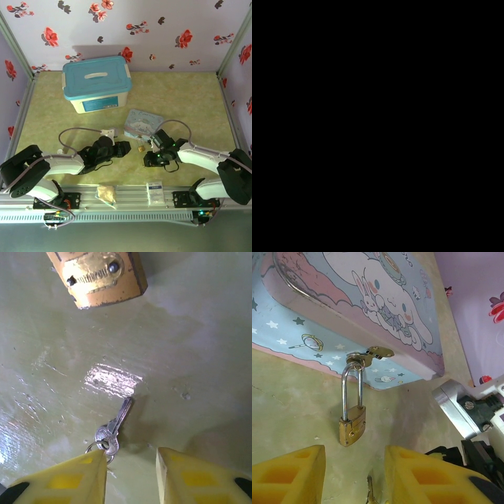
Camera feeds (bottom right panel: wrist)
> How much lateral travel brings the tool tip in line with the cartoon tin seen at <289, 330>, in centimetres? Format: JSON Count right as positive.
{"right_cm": -4.0}
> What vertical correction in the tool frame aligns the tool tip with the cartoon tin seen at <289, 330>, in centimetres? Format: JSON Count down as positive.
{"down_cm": -3.7}
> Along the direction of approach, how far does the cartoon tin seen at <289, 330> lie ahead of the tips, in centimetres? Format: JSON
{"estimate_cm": 5.2}
